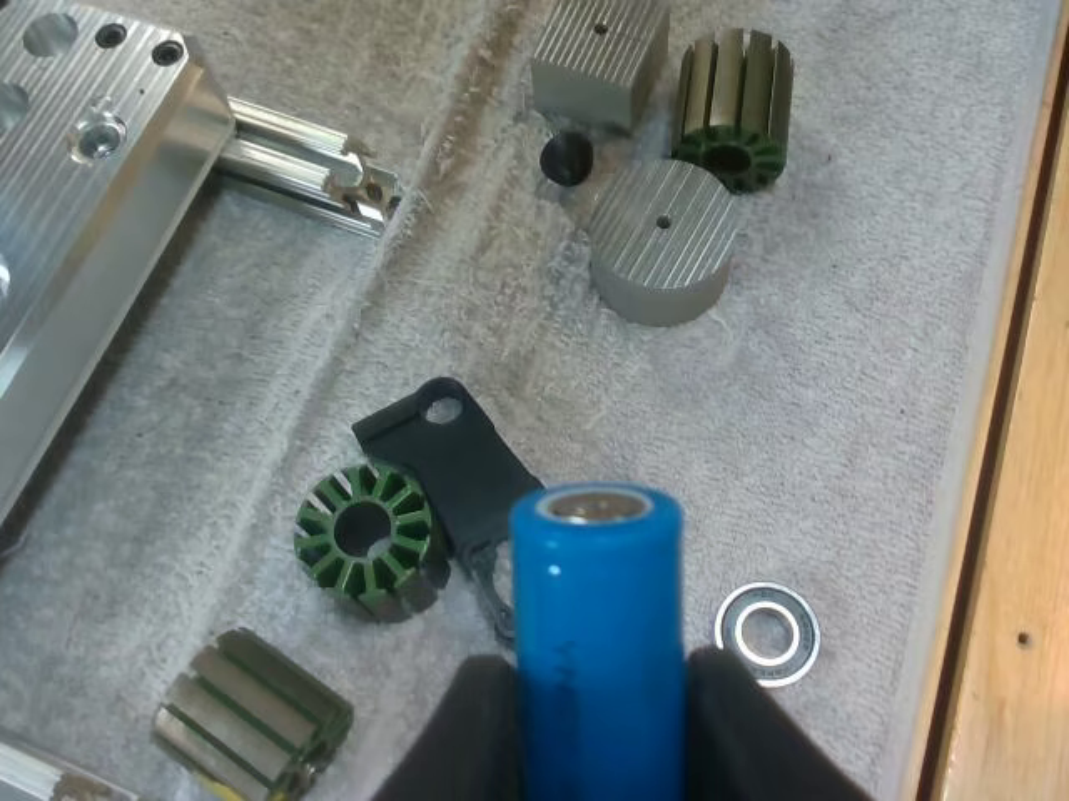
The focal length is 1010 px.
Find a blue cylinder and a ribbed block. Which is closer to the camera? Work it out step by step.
Blue cylinder: pixel (595, 546), depth ~ 8.3 cm
Ribbed block: pixel (603, 49), depth ~ 36.3 cm
Depths: 8.3 < 36.3
Answer: blue cylinder
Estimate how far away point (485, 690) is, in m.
0.086
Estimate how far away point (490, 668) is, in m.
0.091
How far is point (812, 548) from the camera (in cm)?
32.4
